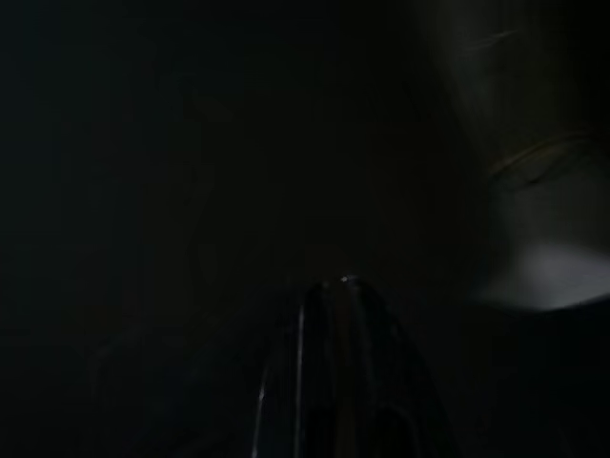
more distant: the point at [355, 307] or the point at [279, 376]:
The point at [355, 307].
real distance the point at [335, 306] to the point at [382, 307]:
12 mm.
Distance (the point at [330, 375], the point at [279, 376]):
10 mm.
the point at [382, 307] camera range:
96 mm.
